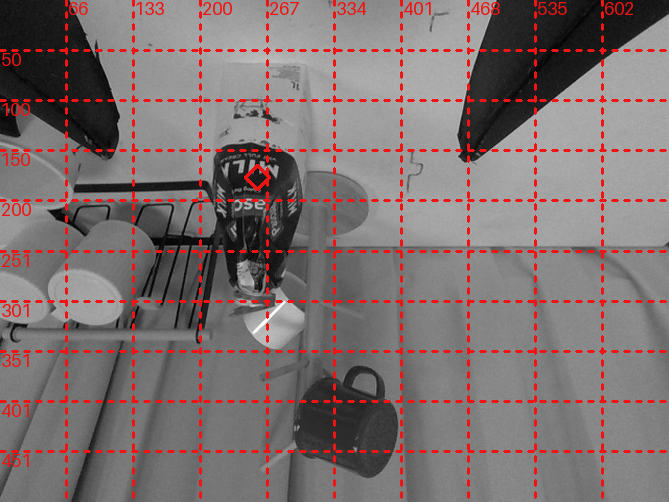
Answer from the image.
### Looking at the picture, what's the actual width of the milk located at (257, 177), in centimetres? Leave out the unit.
7.5

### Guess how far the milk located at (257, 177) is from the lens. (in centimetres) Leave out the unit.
28.4

